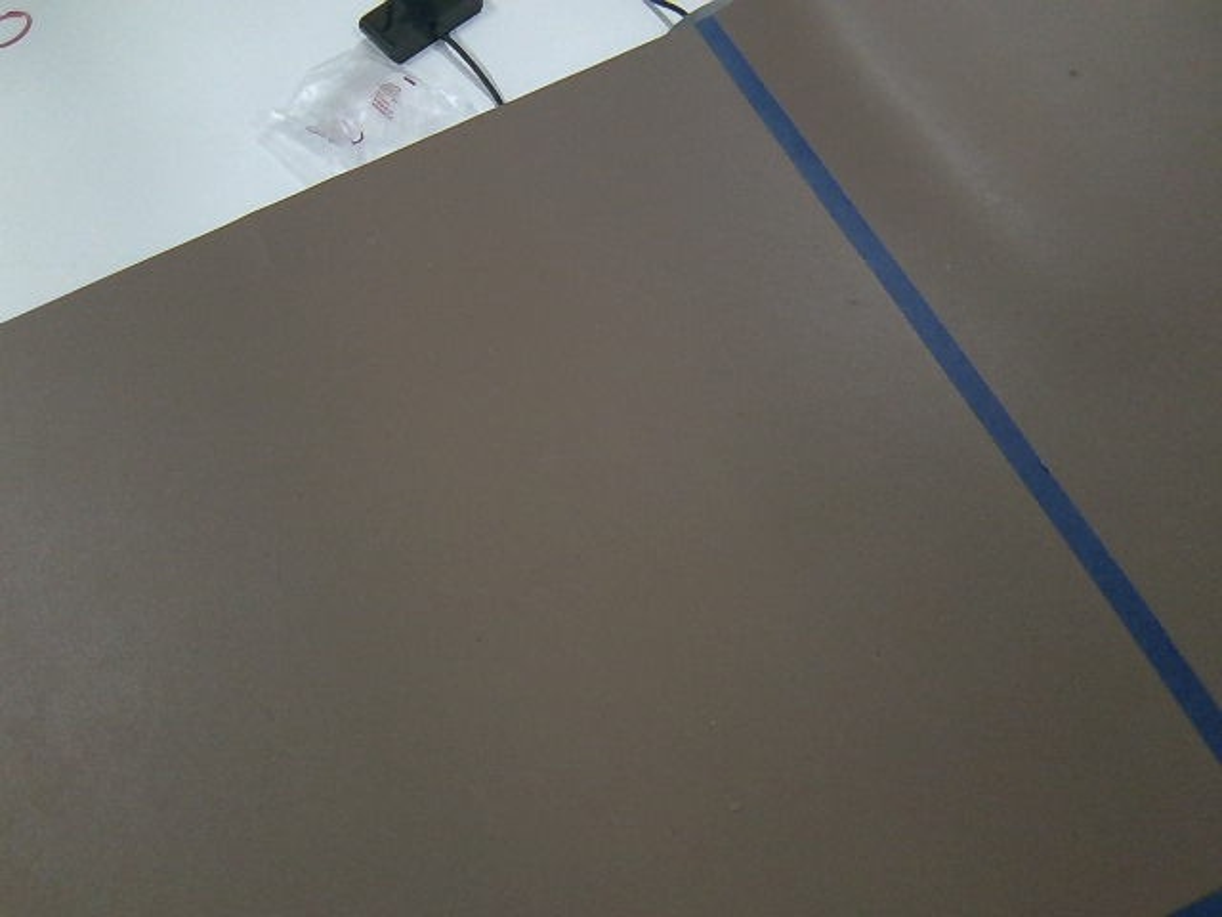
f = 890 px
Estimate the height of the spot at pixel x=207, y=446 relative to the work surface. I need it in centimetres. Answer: 0.0
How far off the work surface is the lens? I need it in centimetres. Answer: 30.6
